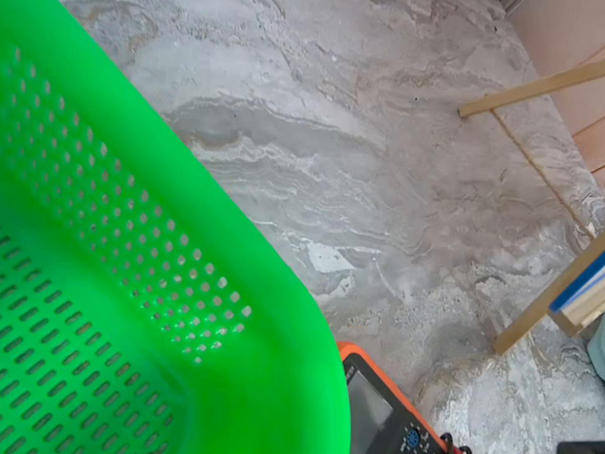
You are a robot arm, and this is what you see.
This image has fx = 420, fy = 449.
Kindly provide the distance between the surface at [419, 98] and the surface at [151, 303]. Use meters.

Approximately 0.296 m.

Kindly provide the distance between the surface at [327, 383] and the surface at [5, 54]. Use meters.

Approximately 0.164 m.

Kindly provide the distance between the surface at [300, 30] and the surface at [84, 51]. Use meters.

Approximately 0.222 m.

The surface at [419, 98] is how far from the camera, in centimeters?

About 38.9 cm.

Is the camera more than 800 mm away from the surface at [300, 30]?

No.

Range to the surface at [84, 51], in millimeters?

Somewhere near 161 mm.

